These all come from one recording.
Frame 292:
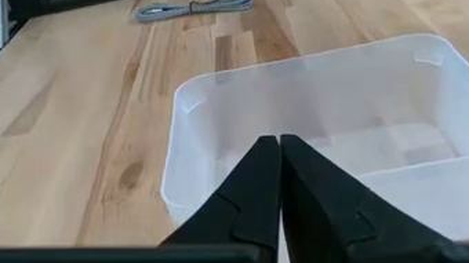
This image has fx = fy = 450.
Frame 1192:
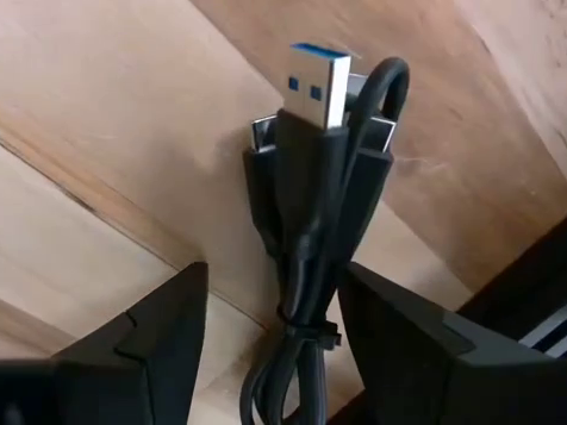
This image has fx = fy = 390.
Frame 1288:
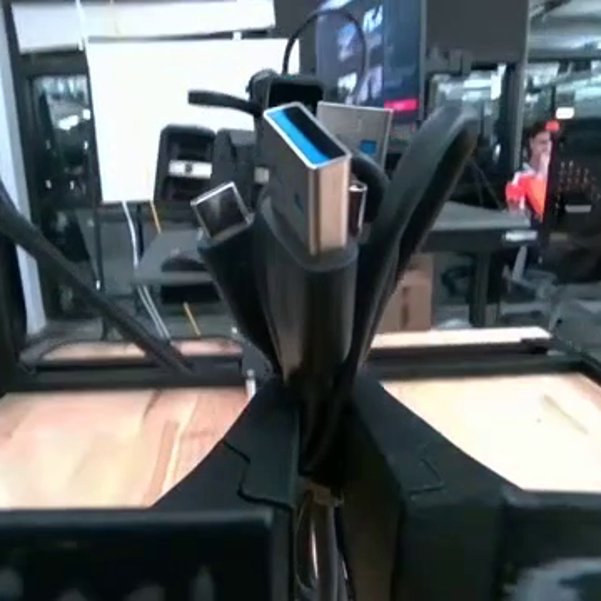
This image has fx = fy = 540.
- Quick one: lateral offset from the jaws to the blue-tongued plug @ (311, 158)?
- 3 mm left
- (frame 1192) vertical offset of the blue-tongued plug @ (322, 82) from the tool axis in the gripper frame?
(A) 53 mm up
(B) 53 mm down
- A
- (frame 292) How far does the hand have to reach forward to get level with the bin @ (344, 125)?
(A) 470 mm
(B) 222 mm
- B
